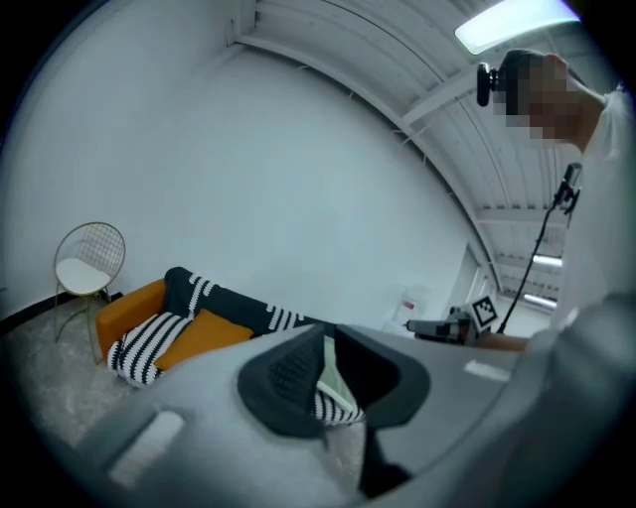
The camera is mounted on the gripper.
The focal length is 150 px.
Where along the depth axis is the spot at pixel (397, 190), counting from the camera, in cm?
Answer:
143.7 cm
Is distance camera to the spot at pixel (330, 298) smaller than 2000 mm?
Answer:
yes
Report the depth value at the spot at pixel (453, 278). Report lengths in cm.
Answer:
197.0 cm
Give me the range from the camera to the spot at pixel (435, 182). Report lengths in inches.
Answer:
63.5 in
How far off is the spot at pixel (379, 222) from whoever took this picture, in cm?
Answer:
141.6 cm
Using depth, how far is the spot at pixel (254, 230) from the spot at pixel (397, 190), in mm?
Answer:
1449 mm
